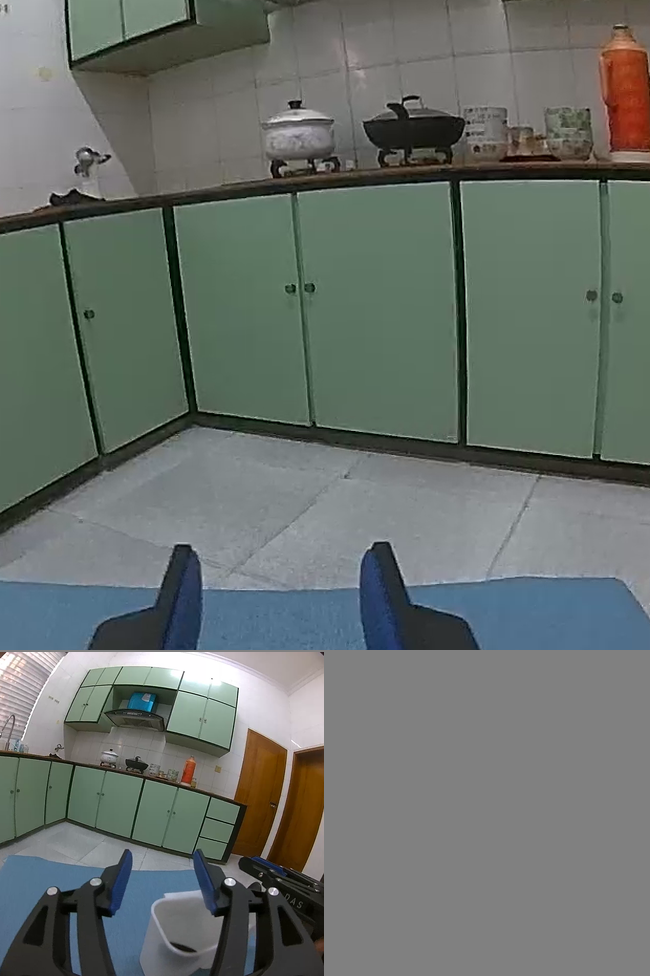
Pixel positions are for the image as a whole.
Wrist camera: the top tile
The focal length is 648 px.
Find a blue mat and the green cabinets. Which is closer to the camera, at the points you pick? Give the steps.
Blue mat: pixel (541, 626), depth ≈ 33.1 cm
Green cabinets: pixel (385, 311), depth ≈ 171.9 cm
Depths: 33.1 < 171.9
Answer: blue mat
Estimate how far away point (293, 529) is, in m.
1.492
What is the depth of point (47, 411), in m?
1.683
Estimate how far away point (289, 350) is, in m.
1.931
